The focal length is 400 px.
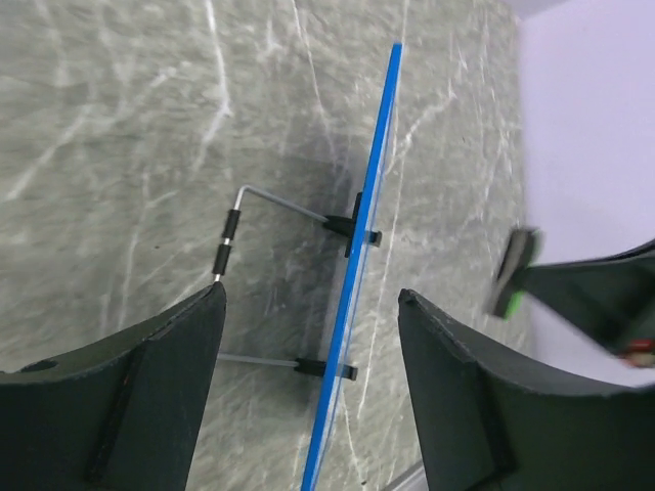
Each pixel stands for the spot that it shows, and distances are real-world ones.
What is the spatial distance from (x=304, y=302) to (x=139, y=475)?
323 millimetres

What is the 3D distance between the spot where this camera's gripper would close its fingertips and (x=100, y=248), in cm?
20.6

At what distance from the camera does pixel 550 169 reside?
30.76 inches

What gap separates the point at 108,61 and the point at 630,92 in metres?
0.79

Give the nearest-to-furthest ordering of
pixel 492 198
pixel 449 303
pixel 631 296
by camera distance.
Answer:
pixel 631 296
pixel 449 303
pixel 492 198

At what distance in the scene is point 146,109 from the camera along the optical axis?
306 millimetres

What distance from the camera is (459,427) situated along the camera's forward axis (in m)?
0.08

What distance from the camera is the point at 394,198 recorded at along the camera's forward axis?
0.51m

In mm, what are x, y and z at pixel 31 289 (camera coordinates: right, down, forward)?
(-191, 27, 257)

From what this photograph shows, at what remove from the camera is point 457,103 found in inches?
23.98

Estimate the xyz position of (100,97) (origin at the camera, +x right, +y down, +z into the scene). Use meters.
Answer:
(-0.162, -0.108, 0.285)

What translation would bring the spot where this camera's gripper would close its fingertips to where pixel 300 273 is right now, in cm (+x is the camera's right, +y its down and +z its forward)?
(-2.0, 0.8, 25.6)

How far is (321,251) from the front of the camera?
0.42 meters

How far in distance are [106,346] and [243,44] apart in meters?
0.34

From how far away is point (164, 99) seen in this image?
1.032ft

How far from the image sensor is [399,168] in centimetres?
51.3

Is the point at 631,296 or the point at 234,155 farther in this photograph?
the point at 234,155

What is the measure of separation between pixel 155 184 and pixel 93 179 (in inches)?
1.68

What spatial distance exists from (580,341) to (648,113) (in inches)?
16.89

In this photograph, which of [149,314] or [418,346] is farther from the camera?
[149,314]

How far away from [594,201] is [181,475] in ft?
2.74

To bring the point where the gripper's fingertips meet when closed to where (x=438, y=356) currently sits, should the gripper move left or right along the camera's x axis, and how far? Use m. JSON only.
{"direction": "right", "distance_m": 0.033}

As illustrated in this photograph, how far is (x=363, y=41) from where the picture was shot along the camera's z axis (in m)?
0.47

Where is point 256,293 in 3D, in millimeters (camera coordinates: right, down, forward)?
(-64, 41, 370)

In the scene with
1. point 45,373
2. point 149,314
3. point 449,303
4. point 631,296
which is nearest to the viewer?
point 45,373

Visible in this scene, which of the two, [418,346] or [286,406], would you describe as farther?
[286,406]

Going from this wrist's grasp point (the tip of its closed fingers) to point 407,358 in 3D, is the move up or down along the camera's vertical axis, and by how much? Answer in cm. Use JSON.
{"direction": "down", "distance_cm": 1.9}
